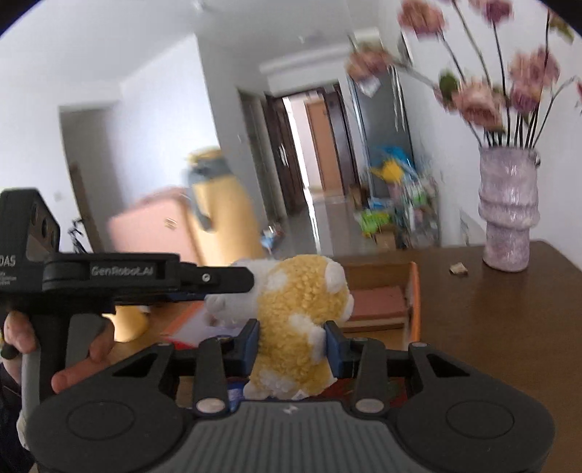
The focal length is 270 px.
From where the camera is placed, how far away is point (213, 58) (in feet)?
7.861

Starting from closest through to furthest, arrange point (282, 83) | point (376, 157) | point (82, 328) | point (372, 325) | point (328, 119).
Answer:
1. point (82, 328)
2. point (372, 325)
3. point (376, 157)
4. point (282, 83)
5. point (328, 119)

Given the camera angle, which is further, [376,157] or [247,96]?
[247,96]

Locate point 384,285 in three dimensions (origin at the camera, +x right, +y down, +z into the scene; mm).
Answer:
(148, 37, 418)

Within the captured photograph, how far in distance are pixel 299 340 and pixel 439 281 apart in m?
0.414

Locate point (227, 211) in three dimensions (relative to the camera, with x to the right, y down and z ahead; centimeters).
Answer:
(-12.3, -9.8, 50.0)

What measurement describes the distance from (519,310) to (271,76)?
489.8 cm

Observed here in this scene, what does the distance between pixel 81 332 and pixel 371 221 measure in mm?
2695

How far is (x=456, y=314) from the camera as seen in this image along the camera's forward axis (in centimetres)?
35.1

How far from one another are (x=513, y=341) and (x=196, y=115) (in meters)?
3.058

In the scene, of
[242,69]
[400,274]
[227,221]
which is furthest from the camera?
[242,69]

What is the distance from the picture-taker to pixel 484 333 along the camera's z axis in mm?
296

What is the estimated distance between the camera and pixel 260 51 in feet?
9.827

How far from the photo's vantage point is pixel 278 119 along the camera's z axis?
396.3cm

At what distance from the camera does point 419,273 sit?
0.487m

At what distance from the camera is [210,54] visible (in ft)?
7.638

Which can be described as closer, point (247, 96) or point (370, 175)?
point (370, 175)

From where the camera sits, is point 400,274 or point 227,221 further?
point 227,221

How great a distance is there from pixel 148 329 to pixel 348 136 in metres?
4.419

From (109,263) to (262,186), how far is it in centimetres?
366.3

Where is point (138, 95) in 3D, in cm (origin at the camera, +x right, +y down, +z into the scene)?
(-190.2, -206.8, 247.5)

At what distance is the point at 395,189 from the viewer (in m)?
2.327

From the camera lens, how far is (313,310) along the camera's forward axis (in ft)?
0.444
